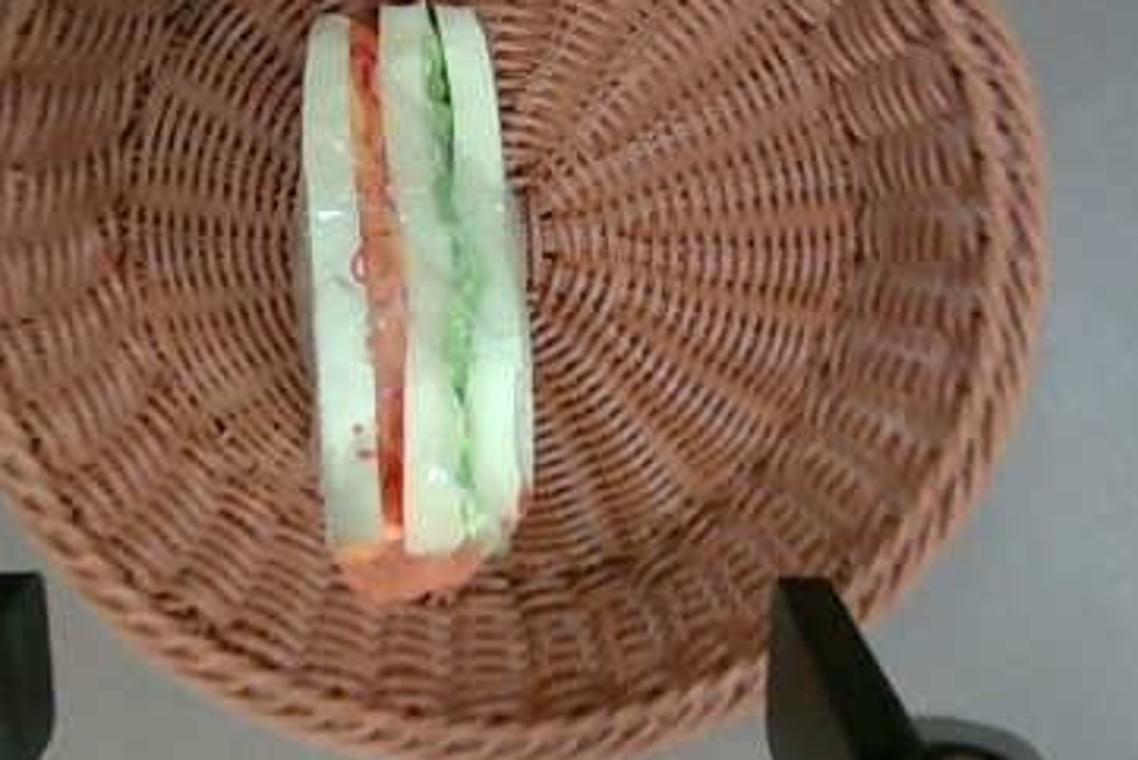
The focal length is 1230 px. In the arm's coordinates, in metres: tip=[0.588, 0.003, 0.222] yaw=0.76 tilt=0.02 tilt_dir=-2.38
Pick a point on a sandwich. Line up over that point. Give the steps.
Sandwich: pixel (414, 250)
Going straight down, the gripper lands at: (464, 352)
Gap right in the image ≈ -0.013 m
Gap up in the image ≈ 0.020 m
Image right, in the arm's axes = (cos(yaw), sin(yaw)) = (cos(0.76), sin(0.76)) = (0.725, 0.689)
Image up, in the arm's axes = (-sin(yaw), cos(yaw)) = (-0.689, 0.725)
Move = gap right × image right + gap up × image up = -0.013 × (0.725, 0.689) + 0.020 × (-0.689, 0.725) = (-0.023, 0.006) m
Target = tip + move = (0.588, 0.003) + (-0.023, 0.006) = (0.565, 0.009) m
Distance to move = √((-0.023)² + 0.006²) = 0.024 m
Lined up before moving (within 0.02 m)? 0.024 ≥ 0.02, so no
